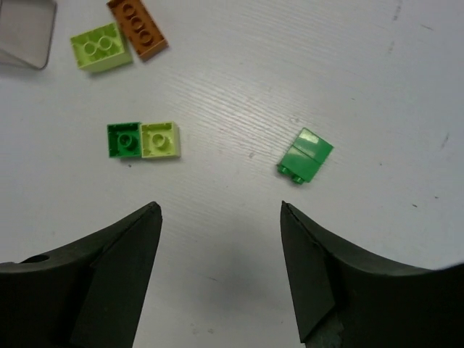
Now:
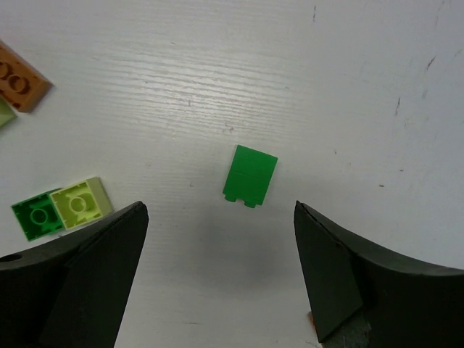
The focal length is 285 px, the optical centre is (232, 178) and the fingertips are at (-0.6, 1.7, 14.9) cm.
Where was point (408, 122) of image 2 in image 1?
[452, 156]
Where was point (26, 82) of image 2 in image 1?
[152, 38]
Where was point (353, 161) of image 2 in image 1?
[394, 176]
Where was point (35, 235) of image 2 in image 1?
[116, 153]
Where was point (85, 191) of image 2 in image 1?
[166, 131]
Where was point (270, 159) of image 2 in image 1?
[326, 146]
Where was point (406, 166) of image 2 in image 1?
[441, 194]
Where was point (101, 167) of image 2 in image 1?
[183, 119]
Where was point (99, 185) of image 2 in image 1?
[177, 132]
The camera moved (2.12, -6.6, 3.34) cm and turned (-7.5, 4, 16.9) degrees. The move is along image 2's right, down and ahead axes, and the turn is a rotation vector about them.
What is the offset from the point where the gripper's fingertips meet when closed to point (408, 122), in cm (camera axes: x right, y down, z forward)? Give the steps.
Same point in image 1: (452, 156)
Lens distortion: small
Corrected for the turn = (452, 156) rotated by (7.5, -4, -16.9) degrees = (408, 61)
Parallax in y = 61 - 122 = -61 px
Pixels from centre = 61 - 178 = -117 px
Depth = (focal length * move down - pixels from centre * move ahead) / parallax = (285 * (-6.6) - (-117) * 3.34) / (-61) = (-1881 - (-390.78)) / (-61) = -1490.22 / (-61) = 24.4 cm
Right of the camera ~ 15.3 cm
Down from the camera ~ -4.9 cm
Offset = (right, down, depth) - fingertips = (15.3, -4.9, 24.4) - (-0.6, 1.7, 14.9) = (15.9, -6.6, 9.5) cm
Is that point where the fingertips would close? no
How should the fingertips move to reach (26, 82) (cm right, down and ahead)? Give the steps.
Same point in image 1: (152, 38)
Lens distortion: small
Corrected for the turn = (152, 38) rotated by (7.5, -4, -16.9) degrees = (76, 20)
Parallax in y = 20 - 82 = -62 px
Pixels from centre = 20 - 178 = -158 px
Depth = (focal length * move down - pixels from centre * move ahead) / parallax = (285 * (-6.6) - (-158) * 3.34) / (-62) = (-1881 - (-527.72)) / (-62) = -1353.28 / (-62) = 21.8 cm
Right of the camera ~ -16.0 cm
Down from the camera ~ -7.5 cm
Offset = (right, down, depth) - fingertips = (-16.0, -7.5, 21.8) - (-0.6, 1.7, 14.9) = (-15.4, -9.2, 6.9) cm
Is that point where the fingertips would close? no
